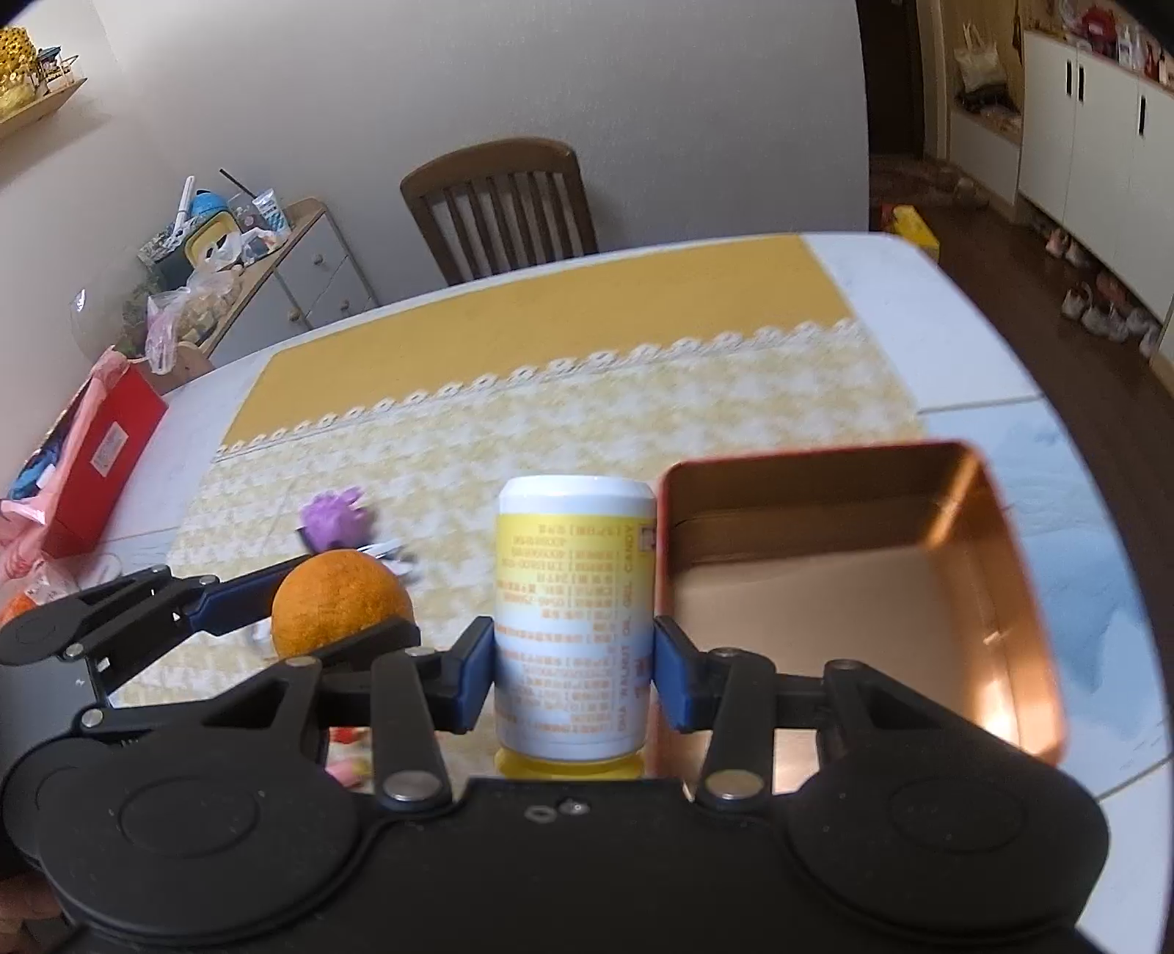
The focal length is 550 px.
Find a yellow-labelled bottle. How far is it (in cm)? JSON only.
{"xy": [574, 616], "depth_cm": 11.1}
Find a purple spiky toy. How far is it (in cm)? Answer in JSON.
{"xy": [333, 518], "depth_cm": 36.0}
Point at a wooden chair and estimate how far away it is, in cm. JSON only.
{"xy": [506, 205], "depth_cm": 109.7}
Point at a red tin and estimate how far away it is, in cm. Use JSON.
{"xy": [866, 580], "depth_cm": 27.6}
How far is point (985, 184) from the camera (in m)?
1.73
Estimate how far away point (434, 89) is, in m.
0.89
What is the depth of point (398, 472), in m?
0.43
